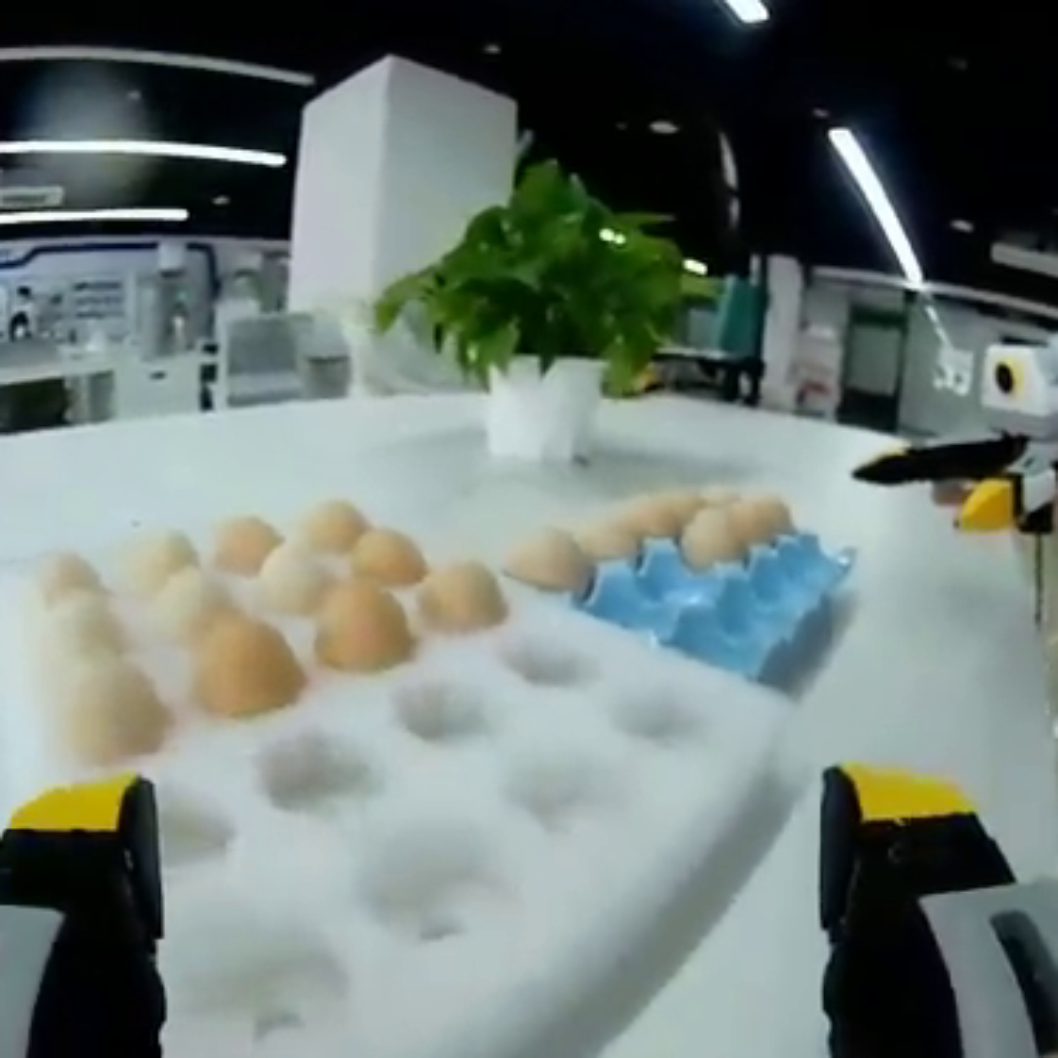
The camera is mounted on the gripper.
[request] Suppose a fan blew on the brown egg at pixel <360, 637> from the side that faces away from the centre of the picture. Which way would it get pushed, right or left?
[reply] Right
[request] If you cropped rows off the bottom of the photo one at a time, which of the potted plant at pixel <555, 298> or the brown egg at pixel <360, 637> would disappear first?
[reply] The brown egg
